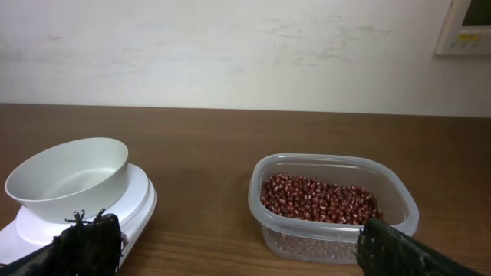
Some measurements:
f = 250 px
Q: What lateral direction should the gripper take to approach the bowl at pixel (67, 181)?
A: left
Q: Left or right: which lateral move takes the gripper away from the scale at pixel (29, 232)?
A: right
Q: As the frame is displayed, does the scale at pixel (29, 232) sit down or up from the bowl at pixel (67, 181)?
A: down
